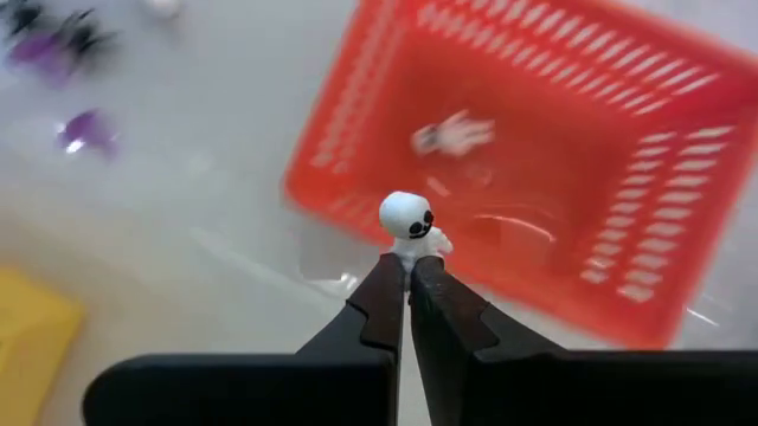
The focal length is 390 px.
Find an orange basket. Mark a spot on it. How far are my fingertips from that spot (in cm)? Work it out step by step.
Where the fingertips would meet: pixel (414, 277), depth ≈ 10.9 cm
Orange basket: pixel (583, 205), depth ≈ 19.0 cm
Forward = object depth - fingertip depth = 19.0 - 10.9 = 8.1 cm
Right of the fingertips ≈ 9.2 cm
Down from the fingertips ≈ -2.1 cm
Straight-line distance = sqrt(forward^2 + right^2 + down^2) = sqrt(8.1^2 + 9.2^2 + (-2.1)^2) = 12.4 cm
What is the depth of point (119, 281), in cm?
20.4
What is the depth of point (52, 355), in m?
0.193
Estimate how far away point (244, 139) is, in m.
0.200
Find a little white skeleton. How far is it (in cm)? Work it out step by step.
Location: (451, 136)
Edges: (447, 119), (462, 155)
Span in the image = sqrt((462 - 447)^2 + (155 - 119)^2) = 39 px
Physical span ≈ 1.9 cm
Depth = focal length * physical span / span in the image = 390 * 1.9 / 39 = 19.0 cm
